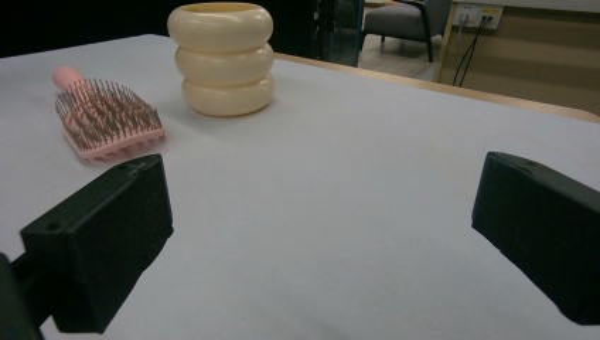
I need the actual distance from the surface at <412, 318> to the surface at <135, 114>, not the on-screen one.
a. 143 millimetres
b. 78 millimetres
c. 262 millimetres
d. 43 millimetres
c
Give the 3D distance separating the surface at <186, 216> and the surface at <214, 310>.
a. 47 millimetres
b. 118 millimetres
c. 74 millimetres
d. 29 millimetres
c
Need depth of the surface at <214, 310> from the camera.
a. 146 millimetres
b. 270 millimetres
a
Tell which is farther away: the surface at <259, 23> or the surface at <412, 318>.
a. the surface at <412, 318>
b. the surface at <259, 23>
b
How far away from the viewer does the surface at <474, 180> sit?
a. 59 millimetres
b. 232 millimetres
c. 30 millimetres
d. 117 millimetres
b
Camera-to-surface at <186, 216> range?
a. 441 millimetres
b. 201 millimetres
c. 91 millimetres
b
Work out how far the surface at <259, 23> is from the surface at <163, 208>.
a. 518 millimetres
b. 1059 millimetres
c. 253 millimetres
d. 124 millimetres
c
